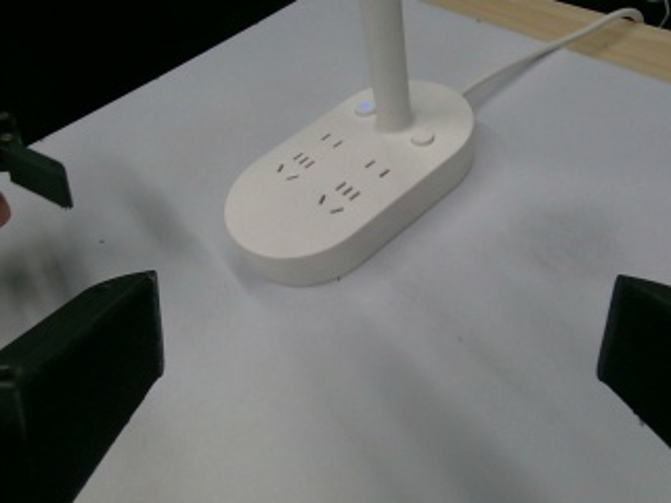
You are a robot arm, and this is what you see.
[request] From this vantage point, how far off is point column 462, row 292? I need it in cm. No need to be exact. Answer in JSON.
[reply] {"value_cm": 25}
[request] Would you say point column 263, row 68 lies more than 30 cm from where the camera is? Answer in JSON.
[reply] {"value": true}
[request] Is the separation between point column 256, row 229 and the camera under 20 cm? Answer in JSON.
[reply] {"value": false}
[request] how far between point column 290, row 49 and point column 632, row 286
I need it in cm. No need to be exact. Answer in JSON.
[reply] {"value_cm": 44}
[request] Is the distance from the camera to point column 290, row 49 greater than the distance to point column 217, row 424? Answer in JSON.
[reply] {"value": true}
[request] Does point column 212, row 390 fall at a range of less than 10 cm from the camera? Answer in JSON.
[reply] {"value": false}
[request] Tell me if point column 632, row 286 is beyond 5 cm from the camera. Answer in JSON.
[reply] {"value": true}
